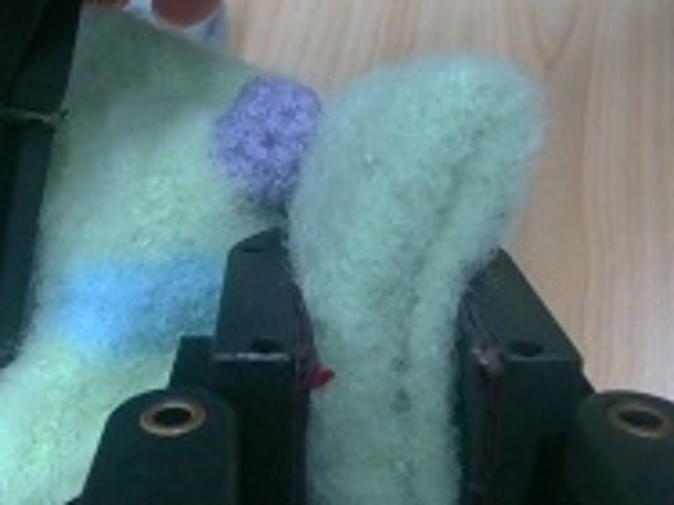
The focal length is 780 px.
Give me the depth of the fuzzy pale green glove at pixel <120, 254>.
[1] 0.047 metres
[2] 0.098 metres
2
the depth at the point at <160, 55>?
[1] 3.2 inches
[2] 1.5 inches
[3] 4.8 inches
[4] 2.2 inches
3
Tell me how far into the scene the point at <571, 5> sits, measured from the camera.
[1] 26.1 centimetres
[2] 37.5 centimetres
1
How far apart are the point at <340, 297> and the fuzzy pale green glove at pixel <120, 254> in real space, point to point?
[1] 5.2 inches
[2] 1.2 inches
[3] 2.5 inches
2
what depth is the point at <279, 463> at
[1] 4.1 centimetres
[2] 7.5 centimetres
2
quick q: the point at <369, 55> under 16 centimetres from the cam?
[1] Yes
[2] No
2
